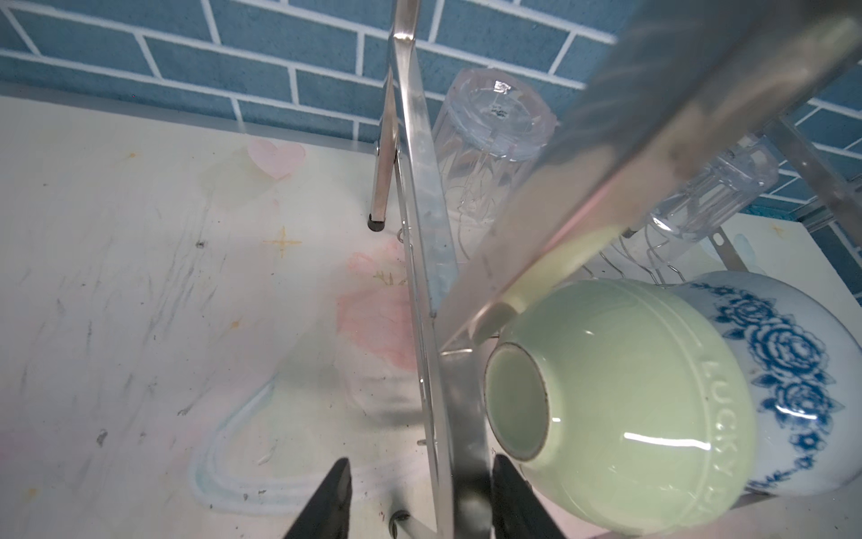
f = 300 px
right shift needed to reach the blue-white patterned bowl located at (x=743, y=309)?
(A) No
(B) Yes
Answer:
(B)
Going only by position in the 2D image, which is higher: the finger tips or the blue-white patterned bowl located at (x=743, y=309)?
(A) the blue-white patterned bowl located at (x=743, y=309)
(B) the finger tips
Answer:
(A)
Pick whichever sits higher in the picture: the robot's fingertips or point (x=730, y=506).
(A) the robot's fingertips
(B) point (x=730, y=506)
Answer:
(A)
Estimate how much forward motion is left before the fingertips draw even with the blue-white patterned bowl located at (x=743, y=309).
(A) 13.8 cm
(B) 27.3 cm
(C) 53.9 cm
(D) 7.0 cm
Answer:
(D)
